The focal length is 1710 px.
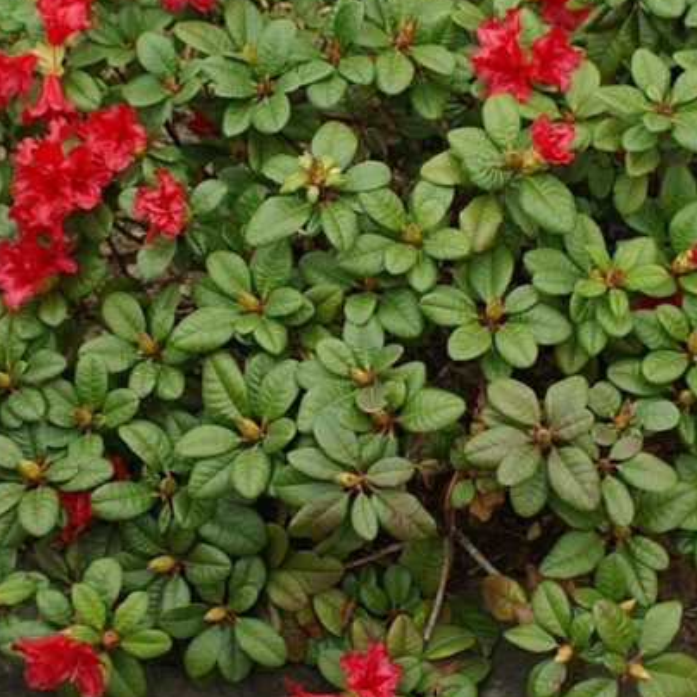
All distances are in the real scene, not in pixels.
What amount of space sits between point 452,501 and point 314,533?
7.2 inches

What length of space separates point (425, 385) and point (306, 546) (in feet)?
1.04

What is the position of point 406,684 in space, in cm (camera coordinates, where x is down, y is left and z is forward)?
(44, -8, 228)

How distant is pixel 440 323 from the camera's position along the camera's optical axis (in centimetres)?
221

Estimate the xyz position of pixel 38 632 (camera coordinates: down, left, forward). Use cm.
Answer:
(38, 41, 234)

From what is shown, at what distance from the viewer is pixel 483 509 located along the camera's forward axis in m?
2.26

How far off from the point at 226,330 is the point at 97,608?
399 mm

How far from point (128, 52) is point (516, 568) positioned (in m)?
0.94

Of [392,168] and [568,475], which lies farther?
[392,168]

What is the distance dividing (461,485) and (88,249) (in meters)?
0.62

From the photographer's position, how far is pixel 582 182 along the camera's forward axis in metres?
2.47

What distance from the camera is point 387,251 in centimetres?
223

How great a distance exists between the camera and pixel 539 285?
2.23m

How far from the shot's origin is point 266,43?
2294 millimetres

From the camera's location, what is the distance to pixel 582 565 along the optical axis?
224 cm

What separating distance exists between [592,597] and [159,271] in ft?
2.34

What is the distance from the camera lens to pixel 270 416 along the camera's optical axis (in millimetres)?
2227

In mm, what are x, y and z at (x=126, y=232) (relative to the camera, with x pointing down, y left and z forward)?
(-172, 326, 2530)

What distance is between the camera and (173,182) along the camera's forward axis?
2.25 meters
